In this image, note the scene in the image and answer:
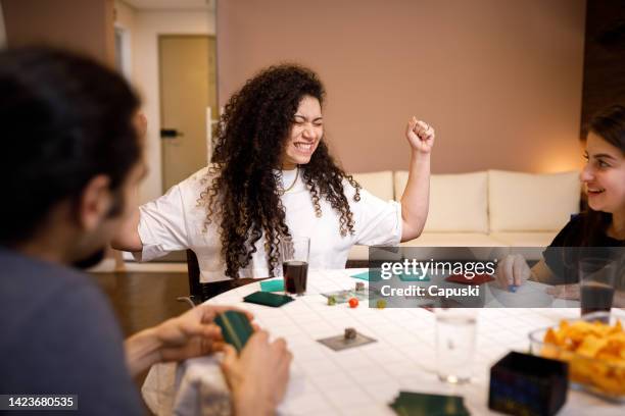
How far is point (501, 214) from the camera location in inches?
167

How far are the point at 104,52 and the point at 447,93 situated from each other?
303 cm

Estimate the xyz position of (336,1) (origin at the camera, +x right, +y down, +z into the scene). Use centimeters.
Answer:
(21, -180, 457)

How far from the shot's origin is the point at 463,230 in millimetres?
4211

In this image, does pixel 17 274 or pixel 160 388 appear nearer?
pixel 17 274

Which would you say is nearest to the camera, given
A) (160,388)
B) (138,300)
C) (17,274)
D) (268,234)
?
(17,274)

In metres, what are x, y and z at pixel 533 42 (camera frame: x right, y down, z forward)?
(1.93, -1.45, 4.60)

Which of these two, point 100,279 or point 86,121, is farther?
point 100,279

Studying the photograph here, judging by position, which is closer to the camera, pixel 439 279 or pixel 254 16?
pixel 439 279

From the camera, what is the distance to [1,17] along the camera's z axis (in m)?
4.46

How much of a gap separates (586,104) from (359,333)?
4348mm

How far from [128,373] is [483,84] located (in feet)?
14.9

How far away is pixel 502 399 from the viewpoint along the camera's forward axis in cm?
76

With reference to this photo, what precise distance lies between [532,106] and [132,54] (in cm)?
456

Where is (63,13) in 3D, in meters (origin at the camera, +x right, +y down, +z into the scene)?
(-2.18, -1.70, 4.60)

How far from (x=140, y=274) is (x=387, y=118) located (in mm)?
2666

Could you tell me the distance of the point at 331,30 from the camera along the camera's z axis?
15.1 ft

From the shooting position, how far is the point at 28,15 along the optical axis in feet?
15.1

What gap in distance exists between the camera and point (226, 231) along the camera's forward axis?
1.80m

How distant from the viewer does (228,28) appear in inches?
179

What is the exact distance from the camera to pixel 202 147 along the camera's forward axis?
6.77 m

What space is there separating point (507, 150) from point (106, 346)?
4.61m

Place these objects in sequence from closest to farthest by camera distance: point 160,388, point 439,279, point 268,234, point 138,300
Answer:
point 160,388 → point 439,279 → point 268,234 → point 138,300
